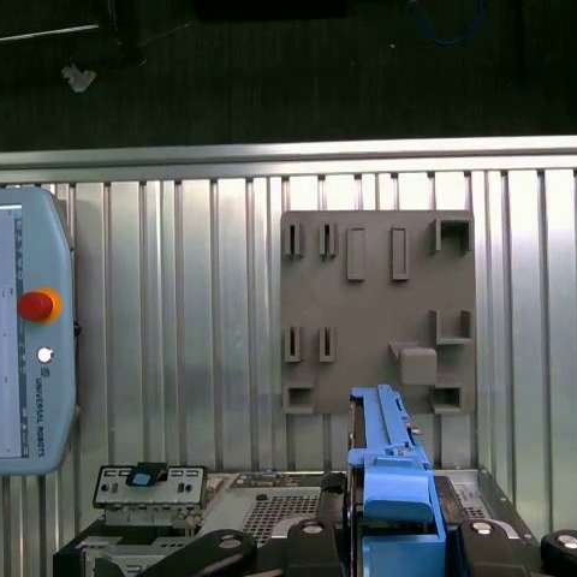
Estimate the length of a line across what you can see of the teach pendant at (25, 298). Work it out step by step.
Real size ≈ 29.3 cm
Edge pixels: (25, 186), (25, 474)
Size in the image = 474 − 186 = 288 px
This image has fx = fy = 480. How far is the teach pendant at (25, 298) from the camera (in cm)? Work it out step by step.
Distance = focal length × real size / size in the image = 480 × 29.3 / 288 = 48.8 cm
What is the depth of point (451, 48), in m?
1.33
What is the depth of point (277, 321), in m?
0.52
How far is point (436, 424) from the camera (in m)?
0.51
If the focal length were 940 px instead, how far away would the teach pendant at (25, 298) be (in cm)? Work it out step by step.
Distance = focal length × real size / size in the image = 940 × 29.3 / 288 = 95.6 cm
